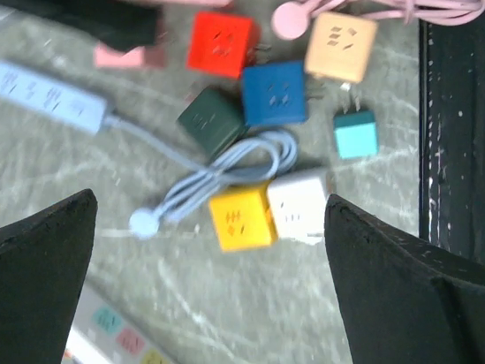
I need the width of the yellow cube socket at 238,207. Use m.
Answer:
0.062 metres.
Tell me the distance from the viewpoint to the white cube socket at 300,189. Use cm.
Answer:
37.8 centimetres.
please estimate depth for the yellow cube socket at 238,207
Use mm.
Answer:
394 millimetres.
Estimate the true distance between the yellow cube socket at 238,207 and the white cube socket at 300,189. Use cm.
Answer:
6.6 centimetres.
